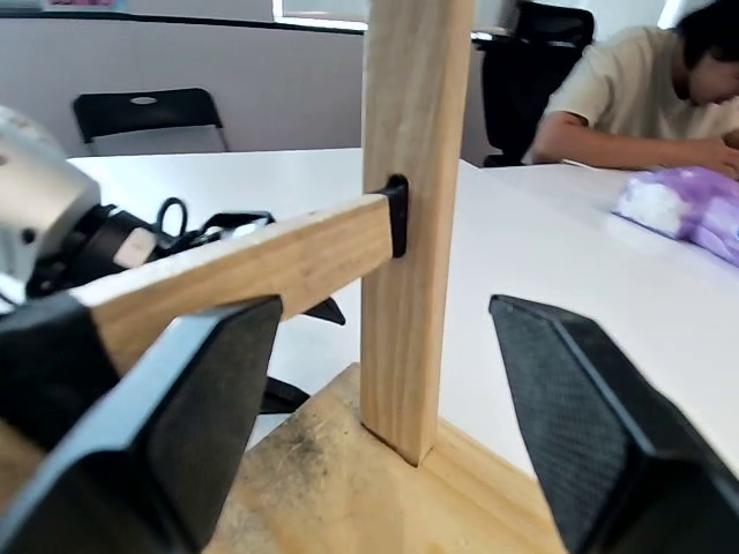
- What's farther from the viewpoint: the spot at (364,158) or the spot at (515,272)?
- The spot at (515,272), it's more distant.
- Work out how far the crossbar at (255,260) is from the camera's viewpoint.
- I'd estimate 0.097 metres.
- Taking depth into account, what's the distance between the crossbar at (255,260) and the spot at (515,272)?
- They're about 0.312 metres apart.
